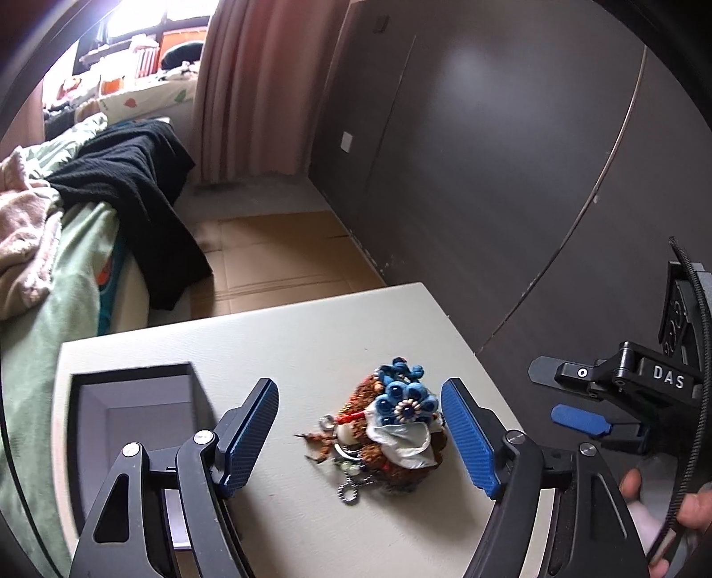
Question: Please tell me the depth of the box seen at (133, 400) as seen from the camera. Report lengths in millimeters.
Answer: 146 millimeters.

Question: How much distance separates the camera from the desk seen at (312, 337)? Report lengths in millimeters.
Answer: 250 millimeters.

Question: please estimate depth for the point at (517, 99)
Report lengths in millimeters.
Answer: 403 millimeters.

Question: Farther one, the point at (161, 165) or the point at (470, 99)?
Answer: The point at (161, 165).

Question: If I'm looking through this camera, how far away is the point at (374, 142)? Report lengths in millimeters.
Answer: 907 millimeters.

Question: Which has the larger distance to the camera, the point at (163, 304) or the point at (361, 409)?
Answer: The point at (163, 304).

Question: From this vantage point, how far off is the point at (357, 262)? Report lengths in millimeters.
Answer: 1060 millimeters.

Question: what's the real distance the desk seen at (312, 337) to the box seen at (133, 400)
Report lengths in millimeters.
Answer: 169 millimeters.

